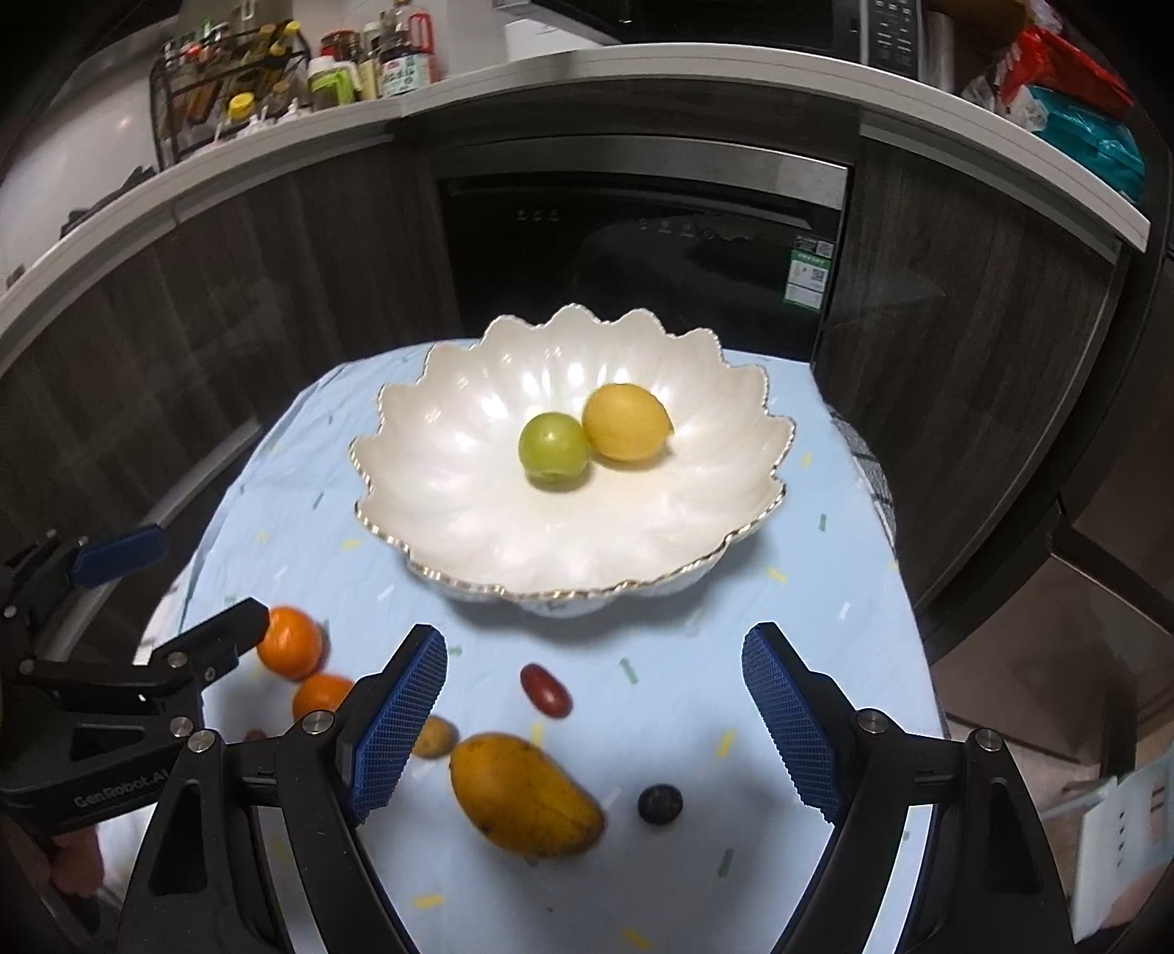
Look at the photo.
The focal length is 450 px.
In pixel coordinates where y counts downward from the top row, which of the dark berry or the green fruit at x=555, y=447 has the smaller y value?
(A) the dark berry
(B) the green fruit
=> (B) the green fruit
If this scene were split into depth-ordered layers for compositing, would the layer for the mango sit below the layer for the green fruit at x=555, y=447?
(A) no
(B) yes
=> (A) no
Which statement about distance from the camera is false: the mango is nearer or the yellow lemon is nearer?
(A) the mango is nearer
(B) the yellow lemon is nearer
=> (B) the yellow lemon is nearer
